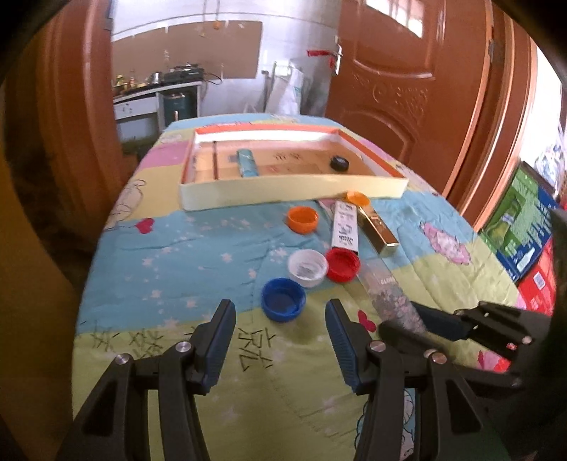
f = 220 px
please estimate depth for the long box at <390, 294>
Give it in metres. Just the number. 0.146
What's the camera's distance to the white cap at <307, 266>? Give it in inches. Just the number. 6.6
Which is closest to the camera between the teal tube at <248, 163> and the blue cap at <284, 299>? blue cap
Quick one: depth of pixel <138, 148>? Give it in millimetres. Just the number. 1425
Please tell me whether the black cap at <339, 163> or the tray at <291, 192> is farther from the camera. black cap
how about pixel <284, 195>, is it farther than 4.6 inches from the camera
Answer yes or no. Yes
